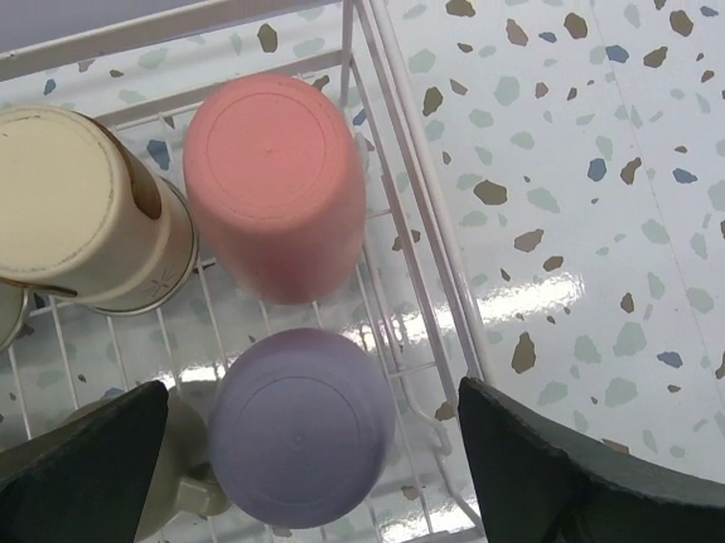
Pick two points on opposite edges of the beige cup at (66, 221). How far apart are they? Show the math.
Actual size: about 6.0 cm
Endpoints: (46, 283), (99, 124)
Size in the image = sqrt((99 - 46)^2 + (283 - 124)^2) = 168 px
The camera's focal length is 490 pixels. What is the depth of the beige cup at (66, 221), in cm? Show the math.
Distance from the camera = focal length * actual size / size in the image = 490 * 6.0 / 168 = 17.5 cm
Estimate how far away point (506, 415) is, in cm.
10.9
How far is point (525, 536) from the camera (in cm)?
9.7
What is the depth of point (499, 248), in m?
0.30
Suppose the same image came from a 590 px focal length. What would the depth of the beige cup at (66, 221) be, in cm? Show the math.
Distance from the camera = focal length * actual size / size in the image = 590 * 6.0 / 168 = 21.1 cm
